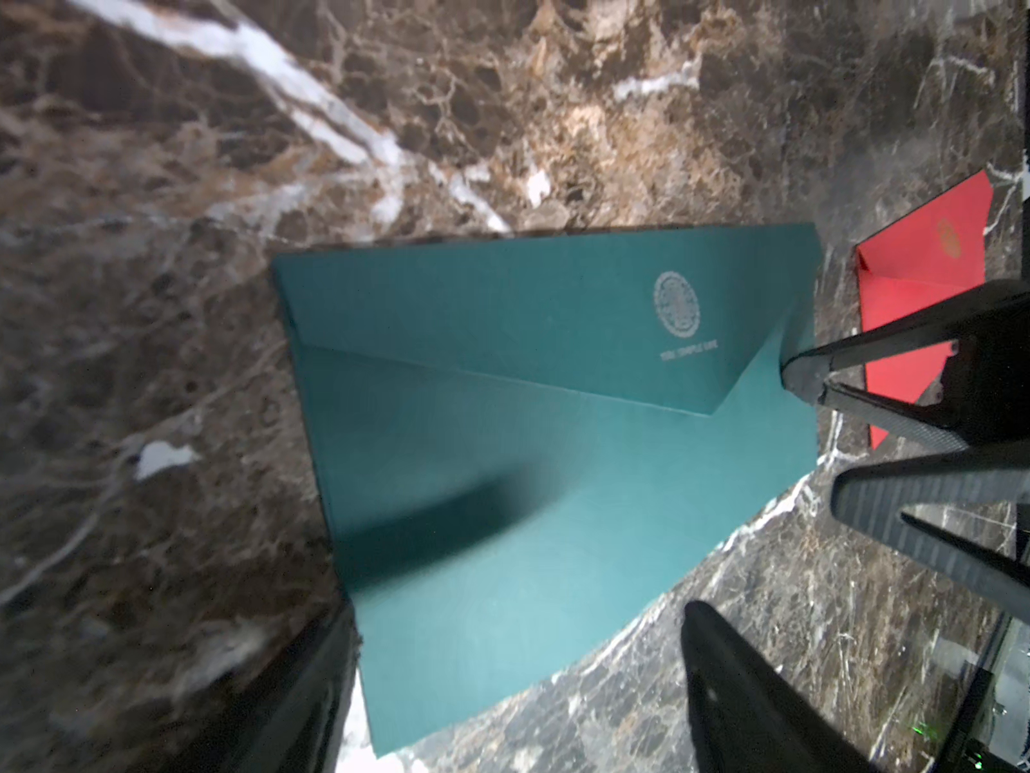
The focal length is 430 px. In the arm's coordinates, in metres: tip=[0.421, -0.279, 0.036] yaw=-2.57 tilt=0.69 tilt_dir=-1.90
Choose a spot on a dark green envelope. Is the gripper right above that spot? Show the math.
Dark green envelope: at (555, 422)
Where the gripper would land: (466, 579)
Error right in the picture ~ 0.027 m
Error up in the picture ~ 0.036 m
Picture right, in the arm's axes = (cos(yaw), sin(yaw)) = (cos(-2.57), sin(-2.57)) = (-0.841, -0.541)
Picture up, in the arm's axes = (-sin(yaw), cos(yaw)) = (0.541, -0.841)
Move = error right * picture right + error up * picture up = 0.027 * (-0.841, -0.541) + 0.036 * (0.541, -0.841) = (-0.003, -0.045) m
Target = tip + move = (0.421, -0.279) + (-0.003, -0.045) = (0.418, -0.324) m
Length of the move = sqrt((-0.003)**2 + (-0.045)**2) = 0.045 m
Lined up (within 0.02 m)? 0.045 >= 0.02, so no
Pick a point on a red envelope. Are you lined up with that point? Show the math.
Red envelope: at (920, 261)
Where the gripper would land: (466, 579)
Error right in the picture ~ 0.304 m
Error up in the picture ~ 0.103 m
Picture right, in the arm's axes = (cos(yaw), sin(yaw)) = (cos(-2.57), sin(-2.57)) = (-0.841, -0.541)
Picture up, in the arm's axes = (-sin(yaw), cos(yaw)) = (0.541, -0.841)
Move = error right * picture right + error up * picture up = 0.304 * (-0.841, -0.541) + 0.103 * (0.541, -0.841) = (-0.200, -0.251) m
Target = tip + move = (0.421, -0.279) + (-0.200, -0.251) = (0.221, -0.530) m
Length of the move = sqrt((-0.200)**2 + (-0.251)**2) = 0.321 m
Lined up (within 0.02 m)? 0.321 >= 0.02, so no
